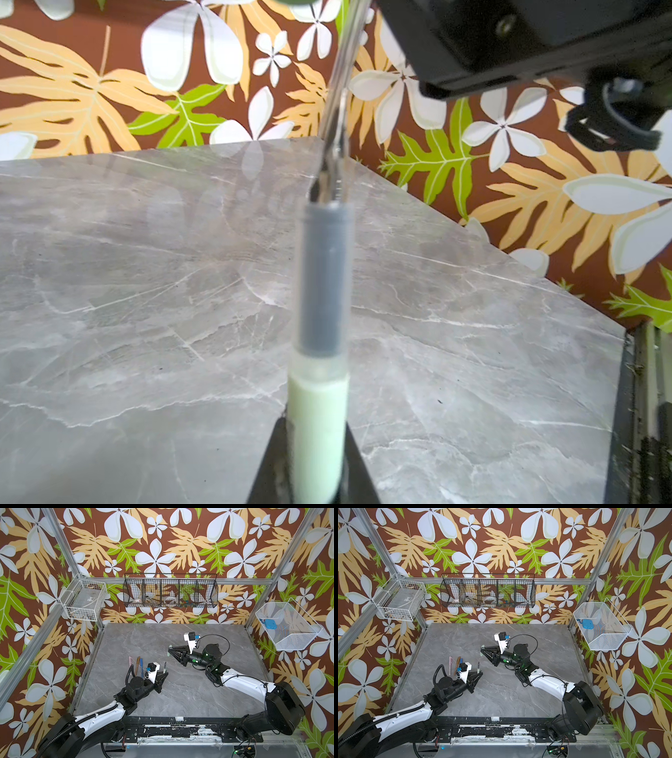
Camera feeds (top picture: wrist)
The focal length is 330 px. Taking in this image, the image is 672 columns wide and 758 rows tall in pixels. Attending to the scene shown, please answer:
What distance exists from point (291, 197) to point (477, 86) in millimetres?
459

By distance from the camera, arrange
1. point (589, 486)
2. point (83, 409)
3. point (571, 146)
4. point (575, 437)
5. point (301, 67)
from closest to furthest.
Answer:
point (83, 409) < point (589, 486) < point (575, 437) < point (571, 146) < point (301, 67)

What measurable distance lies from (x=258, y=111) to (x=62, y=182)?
15.47 inches

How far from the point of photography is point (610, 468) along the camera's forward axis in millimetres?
345

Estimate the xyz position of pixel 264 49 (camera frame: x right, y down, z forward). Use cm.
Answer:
(-14.0, -36.3, 62.8)

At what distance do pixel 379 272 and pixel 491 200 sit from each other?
0.351m

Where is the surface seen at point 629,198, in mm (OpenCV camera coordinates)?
(457, -79, 565)

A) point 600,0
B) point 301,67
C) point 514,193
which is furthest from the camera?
point 301,67

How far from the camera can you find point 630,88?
12.8 cm

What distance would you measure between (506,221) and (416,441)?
1.695 ft

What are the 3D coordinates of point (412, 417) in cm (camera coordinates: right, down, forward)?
(6.9, 14.2, 31.5)

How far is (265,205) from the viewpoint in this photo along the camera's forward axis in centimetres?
52.1

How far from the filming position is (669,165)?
20.77 inches

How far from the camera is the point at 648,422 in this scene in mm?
410

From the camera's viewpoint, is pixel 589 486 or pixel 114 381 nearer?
pixel 114 381

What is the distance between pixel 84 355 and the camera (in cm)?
25.8

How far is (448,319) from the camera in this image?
444 mm

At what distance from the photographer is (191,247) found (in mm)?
395

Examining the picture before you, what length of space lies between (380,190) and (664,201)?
434mm

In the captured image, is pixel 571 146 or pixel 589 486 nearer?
pixel 589 486

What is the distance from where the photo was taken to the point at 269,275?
0.400 m

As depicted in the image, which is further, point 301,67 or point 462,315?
point 301,67

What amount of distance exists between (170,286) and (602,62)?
35.6 centimetres
